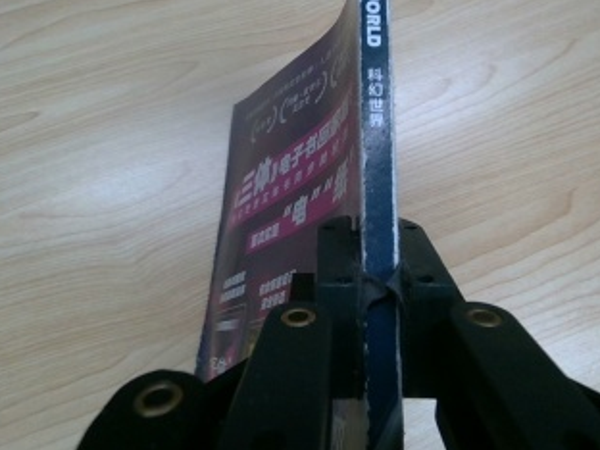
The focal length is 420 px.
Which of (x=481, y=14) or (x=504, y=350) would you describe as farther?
(x=481, y=14)

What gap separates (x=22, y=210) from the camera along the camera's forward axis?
0.249 m

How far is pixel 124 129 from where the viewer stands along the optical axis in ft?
0.847

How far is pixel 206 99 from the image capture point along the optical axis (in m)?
0.263

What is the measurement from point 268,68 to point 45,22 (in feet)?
0.460

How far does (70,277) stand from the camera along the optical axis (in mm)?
244

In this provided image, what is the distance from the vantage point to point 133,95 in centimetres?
26.2

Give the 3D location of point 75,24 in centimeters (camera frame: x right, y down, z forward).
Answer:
(-13.9, -12.5, 26.8)

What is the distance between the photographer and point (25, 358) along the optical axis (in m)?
0.236

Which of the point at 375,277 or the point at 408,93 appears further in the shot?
the point at 408,93

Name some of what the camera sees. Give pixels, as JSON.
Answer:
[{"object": "thin magazine", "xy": [302, 177]}]

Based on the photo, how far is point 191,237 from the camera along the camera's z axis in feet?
0.817

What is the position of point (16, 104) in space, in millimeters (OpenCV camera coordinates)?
(-169, -72, 259)

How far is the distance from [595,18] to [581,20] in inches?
0.41

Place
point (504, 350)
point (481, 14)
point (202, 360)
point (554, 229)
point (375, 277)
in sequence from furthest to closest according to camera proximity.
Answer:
1. point (481, 14)
2. point (554, 229)
3. point (202, 360)
4. point (375, 277)
5. point (504, 350)

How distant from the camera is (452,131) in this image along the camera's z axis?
264mm

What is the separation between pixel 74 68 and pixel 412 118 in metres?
0.212

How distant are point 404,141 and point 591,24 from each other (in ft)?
0.540
